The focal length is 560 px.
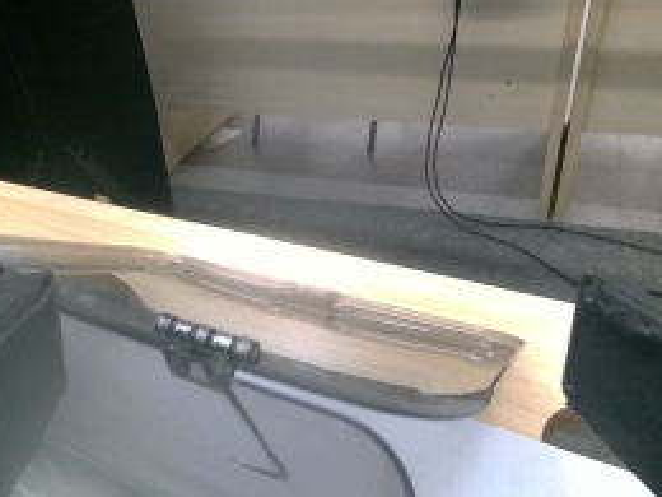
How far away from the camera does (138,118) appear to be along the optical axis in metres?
1.24

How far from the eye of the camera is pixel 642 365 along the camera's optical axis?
0.08 meters

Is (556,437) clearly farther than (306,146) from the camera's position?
No

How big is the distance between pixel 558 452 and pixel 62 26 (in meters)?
1.27

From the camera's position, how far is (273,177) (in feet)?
5.71

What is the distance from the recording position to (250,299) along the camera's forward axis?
31.9 cm

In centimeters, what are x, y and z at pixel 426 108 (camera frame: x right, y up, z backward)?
(21.9, 32.9, -134.2)

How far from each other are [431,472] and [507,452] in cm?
3.0

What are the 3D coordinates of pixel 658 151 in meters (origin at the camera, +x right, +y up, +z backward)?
(0.865, 0.258, -1.592)

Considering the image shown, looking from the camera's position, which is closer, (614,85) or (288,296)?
(288,296)

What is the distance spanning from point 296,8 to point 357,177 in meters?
0.54

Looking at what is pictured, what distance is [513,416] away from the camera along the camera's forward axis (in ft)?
0.83

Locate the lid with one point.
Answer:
(235, 322)

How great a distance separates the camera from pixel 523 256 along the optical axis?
1.34 metres

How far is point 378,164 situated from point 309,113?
34.3cm

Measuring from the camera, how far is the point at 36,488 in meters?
0.21

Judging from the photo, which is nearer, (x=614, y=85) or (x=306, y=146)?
(x=614, y=85)

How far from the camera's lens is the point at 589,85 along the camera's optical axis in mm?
1214
